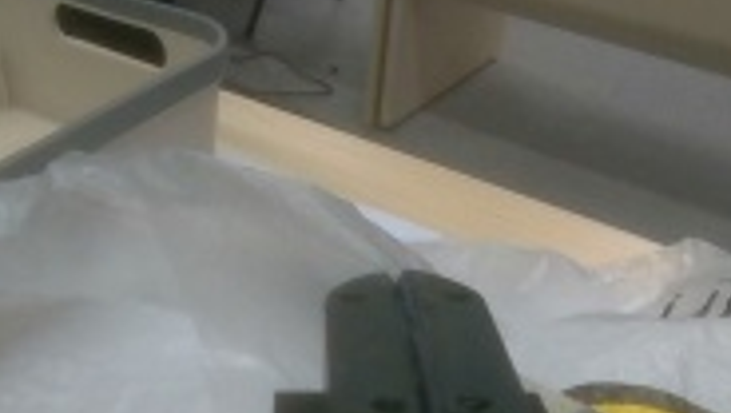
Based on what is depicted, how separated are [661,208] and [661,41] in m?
0.397

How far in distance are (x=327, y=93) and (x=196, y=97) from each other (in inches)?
68.29

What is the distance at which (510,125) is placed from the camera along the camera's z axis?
6.965 ft

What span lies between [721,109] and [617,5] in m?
0.801

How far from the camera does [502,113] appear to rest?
2.172m

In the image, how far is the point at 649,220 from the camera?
5.998 ft

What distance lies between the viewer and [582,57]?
248.9 cm

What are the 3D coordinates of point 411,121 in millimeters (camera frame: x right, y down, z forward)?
(106, -198, 2088)

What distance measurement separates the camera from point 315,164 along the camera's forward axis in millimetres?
521

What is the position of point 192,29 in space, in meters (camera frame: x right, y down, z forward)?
(-0.089, -0.090, 0.451)

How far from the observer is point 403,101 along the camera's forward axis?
204.4 cm

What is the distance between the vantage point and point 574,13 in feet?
5.560

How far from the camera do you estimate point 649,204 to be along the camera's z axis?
188.6 cm

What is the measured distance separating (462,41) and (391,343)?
214.7 centimetres

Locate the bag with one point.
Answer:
(37, 367)
